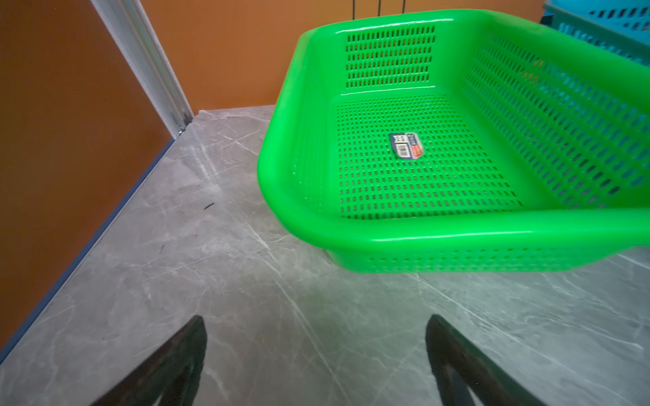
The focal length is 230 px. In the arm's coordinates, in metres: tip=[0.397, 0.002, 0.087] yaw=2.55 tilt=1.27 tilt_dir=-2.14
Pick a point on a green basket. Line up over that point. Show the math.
Green basket: pixel (524, 192)
Spot straight below the gripper: (327, 370)
Error right in the picture ~ 0.196 m
Error up in the picture ~ 0.128 m
Picture right, in the arm's axes = (cos(yaw), sin(yaw)) = (cos(2.55), sin(2.55)) = (-0.830, 0.558)
Picture up, in the arm's axes = (-sin(yaw), cos(yaw)) = (-0.558, -0.830)
Move = error right * picture right + error up * picture up = 0.196 * (-0.830, 0.558) + 0.128 * (-0.558, -0.830) = (-0.234, 0.003) m
Goal = tip + move = (0.397, 0.002) + (-0.234, 0.003) = (0.163, 0.005) m
Length of the move = sqrt((-0.234)**2 + 0.003**2) = 0.234 m
Already lined up (within 0.02 m)? 0.234 >= 0.02, so no
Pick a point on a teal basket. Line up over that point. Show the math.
Teal basket: pixel (583, 20)
Spot straight below the gripper: (327, 370)
Error right in the picture ~ 0.280 m
Error up in the picture ~ 0.254 m
Picture right, in the arm's axes = (cos(yaw), sin(yaw)) = (cos(2.55), sin(2.55)) = (-0.830, 0.558)
Picture up, in the arm's axes = (-sin(yaw), cos(yaw)) = (-0.558, -0.830)
Move = error right * picture right + error up * picture up = 0.280 * (-0.830, 0.558) + 0.254 * (-0.558, -0.830) = (-0.374, -0.055) m
Goal = tip + move = (0.397, 0.002) + (-0.374, -0.055) = (0.023, -0.053) m
Length of the move = sqrt((-0.374)**2 + (-0.055)**2) = 0.378 m
Already lined up (within 0.02 m)? 0.378 >= 0.02, so no
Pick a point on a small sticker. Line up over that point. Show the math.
Small sticker: pixel (405, 141)
Spot straight below the gripper: (327, 370)
Error right in the picture ~ 0.107 m
Error up in the picture ~ 0.223 m
Picture right, in the arm's axes = (cos(yaw), sin(yaw)) = (cos(2.55), sin(2.55)) = (-0.830, 0.558)
Picture up, in the arm's axes = (-sin(yaw), cos(yaw)) = (-0.558, -0.830)
Move = error right * picture right + error up * picture up = 0.107 * (-0.830, 0.558) + 0.223 * (-0.558, -0.830) = (-0.213, -0.125) m
Goal = tip + move = (0.397, 0.002) + (-0.213, -0.125) = (0.184, -0.123) m
Length of the move = sqrt((-0.213)**2 + (-0.125)**2) = 0.247 m
Already lined up (within 0.02 m)? 0.247 >= 0.02, so no
